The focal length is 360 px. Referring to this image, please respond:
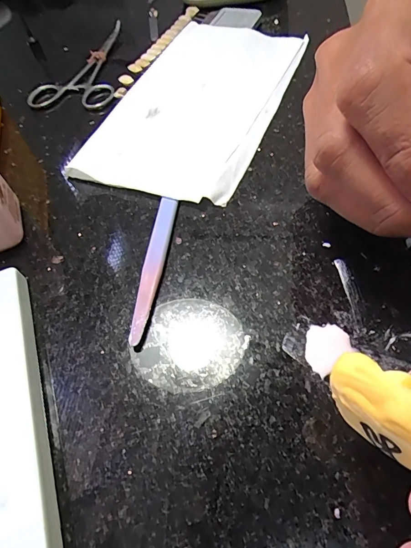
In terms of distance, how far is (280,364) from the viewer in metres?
0.137

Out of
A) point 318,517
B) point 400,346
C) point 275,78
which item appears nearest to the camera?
point 318,517

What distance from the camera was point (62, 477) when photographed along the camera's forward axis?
12.3cm

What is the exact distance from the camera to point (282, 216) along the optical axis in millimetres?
180

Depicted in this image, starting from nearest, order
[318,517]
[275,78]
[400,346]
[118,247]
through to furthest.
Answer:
[318,517] → [400,346] → [118,247] → [275,78]

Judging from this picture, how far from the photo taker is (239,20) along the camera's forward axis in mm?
301

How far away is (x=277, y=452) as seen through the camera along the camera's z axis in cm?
12.0

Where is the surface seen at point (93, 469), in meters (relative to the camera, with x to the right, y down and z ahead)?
(-0.039, 0.068, 0.124)

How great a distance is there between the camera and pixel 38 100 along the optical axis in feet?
0.893

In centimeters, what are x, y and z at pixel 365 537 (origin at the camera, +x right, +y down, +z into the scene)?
(4.7, 7.7, 10.5)

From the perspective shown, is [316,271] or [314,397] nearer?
[314,397]

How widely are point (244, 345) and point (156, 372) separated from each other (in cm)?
3.6

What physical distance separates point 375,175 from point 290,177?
0.277 feet

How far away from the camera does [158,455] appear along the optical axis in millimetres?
124

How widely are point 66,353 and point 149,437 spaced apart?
51 mm

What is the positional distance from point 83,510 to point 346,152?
0.145m

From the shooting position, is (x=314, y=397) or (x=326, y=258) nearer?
(x=314, y=397)

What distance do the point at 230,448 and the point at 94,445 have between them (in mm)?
49

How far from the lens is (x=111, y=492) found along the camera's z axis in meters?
0.119

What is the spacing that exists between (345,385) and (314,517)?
1.92 inches

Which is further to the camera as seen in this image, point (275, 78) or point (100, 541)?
point (275, 78)

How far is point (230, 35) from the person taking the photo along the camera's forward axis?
0.295 meters

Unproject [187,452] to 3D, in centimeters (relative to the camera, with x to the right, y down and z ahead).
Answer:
(-0.6, 6.2, 12.4)
